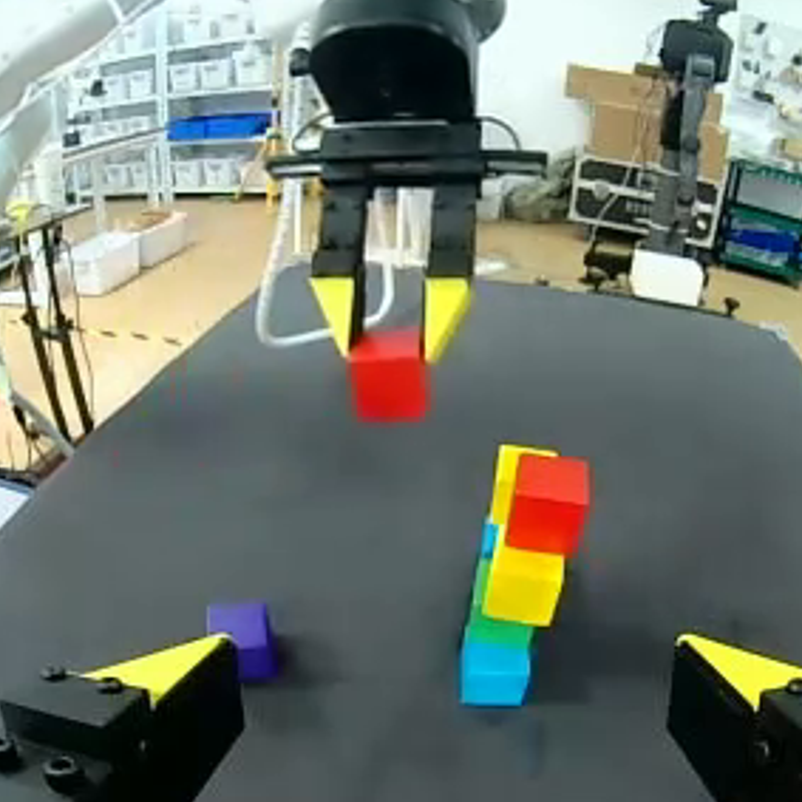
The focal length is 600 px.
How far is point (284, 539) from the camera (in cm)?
36.2
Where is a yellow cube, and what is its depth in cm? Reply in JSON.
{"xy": [525, 585], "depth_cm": 24.3}
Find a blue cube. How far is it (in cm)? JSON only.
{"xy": [494, 670], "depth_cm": 26.7}
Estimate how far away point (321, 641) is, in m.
0.303
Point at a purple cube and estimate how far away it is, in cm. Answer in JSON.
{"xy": [228, 619], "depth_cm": 27.1}
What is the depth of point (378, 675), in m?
0.289
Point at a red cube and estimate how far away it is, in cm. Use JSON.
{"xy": [551, 500], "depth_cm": 23.5}
